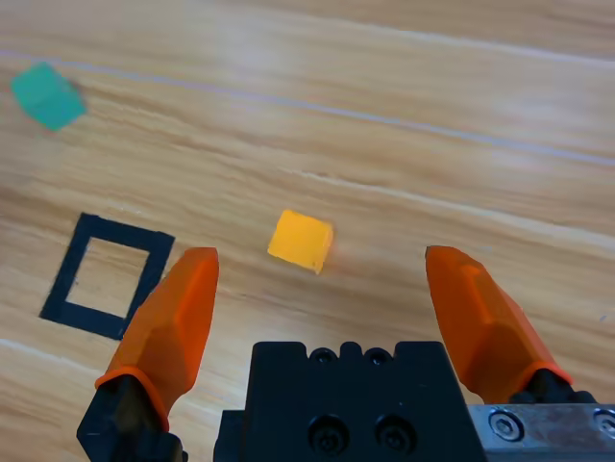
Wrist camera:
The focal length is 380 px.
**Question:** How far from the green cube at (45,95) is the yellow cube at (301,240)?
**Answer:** approx 28.4 centimetres

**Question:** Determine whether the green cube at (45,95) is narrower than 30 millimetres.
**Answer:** Nope.

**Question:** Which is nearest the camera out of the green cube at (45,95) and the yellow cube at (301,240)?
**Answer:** That would be the yellow cube.

